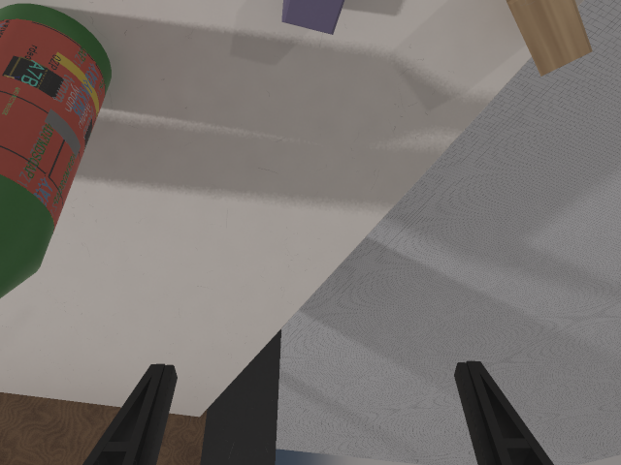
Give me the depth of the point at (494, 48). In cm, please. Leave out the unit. 28.7
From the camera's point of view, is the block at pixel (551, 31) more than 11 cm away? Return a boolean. True
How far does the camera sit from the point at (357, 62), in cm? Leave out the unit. 29.5
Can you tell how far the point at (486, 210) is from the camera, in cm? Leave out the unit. 167.6
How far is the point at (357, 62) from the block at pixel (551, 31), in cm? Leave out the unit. 10.4
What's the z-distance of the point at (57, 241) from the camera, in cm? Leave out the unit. 44.9
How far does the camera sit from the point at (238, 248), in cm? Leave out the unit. 45.5
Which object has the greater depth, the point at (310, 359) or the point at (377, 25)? point at (310, 359)
